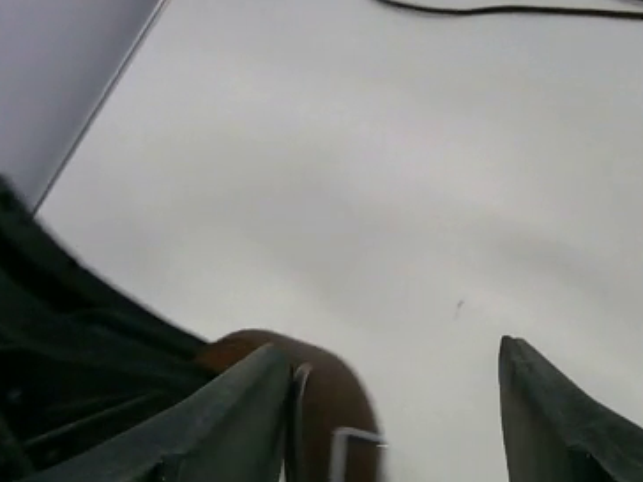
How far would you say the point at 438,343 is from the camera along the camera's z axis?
436 mm

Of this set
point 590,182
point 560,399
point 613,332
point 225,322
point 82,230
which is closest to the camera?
point 560,399

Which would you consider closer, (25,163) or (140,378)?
(140,378)

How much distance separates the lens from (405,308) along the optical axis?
0.46m

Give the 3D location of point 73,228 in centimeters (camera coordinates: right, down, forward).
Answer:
(-22.0, -1.0, 66.0)

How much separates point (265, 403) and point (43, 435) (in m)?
0.15

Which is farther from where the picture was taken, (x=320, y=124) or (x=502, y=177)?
(x=320, y=124)

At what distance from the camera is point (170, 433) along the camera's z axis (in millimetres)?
97

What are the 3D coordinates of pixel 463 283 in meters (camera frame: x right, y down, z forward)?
(0.091, 0.027, 0.440)

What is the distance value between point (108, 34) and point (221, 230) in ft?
0.97

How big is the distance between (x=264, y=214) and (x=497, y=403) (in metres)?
0.24

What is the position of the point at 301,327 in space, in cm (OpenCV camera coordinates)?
(-1.3, 6.1, 49.5)

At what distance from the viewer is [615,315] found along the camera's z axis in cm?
38.3

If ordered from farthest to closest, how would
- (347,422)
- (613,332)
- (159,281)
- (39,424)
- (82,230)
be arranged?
(82,230), (159,281), (613,332), (39,424), (347,422)

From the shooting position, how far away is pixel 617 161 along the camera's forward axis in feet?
1.35

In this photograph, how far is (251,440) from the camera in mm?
115

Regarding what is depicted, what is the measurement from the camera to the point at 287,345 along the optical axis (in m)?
0.22

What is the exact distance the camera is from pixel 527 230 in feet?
1.41

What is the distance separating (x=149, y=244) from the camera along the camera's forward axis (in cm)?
60.2

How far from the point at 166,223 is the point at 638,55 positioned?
38.5cm

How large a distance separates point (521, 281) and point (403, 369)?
94mm

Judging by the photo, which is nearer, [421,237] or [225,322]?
[421,237]

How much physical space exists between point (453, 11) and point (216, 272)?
26.6 centimetres
